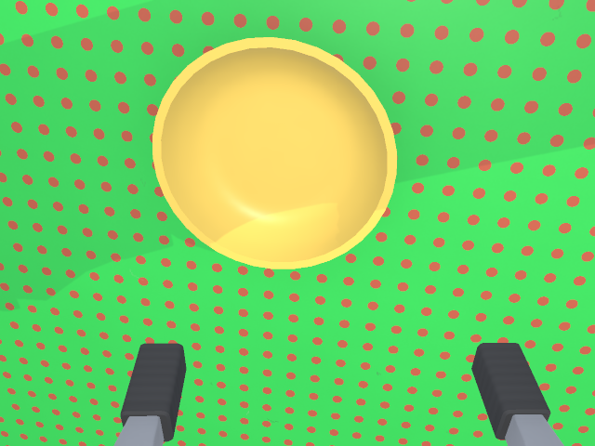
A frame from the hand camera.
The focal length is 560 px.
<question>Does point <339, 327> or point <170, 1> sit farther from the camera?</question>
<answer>point <339, 327></answer>
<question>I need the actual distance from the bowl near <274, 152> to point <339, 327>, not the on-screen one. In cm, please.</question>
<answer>8.2 cm</answer>
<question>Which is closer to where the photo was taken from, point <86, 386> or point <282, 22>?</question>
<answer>point <282, 22></answer>
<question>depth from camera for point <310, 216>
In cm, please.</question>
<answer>20.7 cm</answer>
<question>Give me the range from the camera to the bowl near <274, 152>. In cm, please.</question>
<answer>19.8 cm</answer>
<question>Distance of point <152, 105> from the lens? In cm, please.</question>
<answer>20.0 cm</answer>
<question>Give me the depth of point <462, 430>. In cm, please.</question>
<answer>25.4 cm</answer>
